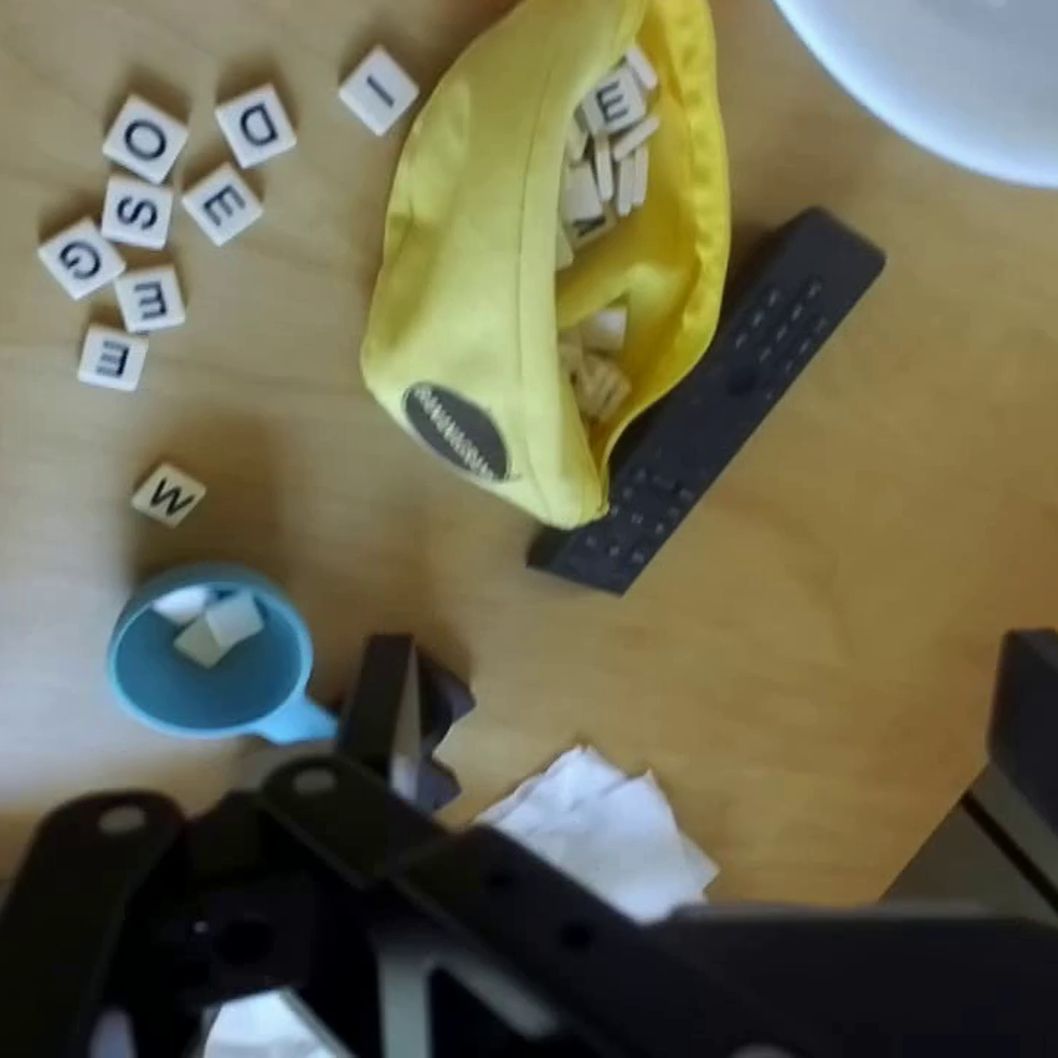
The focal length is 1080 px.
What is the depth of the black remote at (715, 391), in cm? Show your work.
Real span ≈ 17.2 cm
Endpoints: (567, 578), (846, 227)
Apparent span = √((846 − 567)² + (578 − 227)²) = 448 px
Distance from the camera = focal length × real span / apparent span = 1080 × 17.2 / 448 = 41.5 cm
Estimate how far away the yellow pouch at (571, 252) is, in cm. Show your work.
Real span ≈ 11.4 cm
Endpoints: (387, 218), (723, 280)
Apparent span = √((723 − 387)² + (280 − 218)²) = 342 px
Distance from the camera = focal length × real span / apparent span = 1080 × 11.4 / 342 = 36.0 cm
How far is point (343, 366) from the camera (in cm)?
38.1
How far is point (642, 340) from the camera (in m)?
0.40
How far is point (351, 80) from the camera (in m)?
0.33
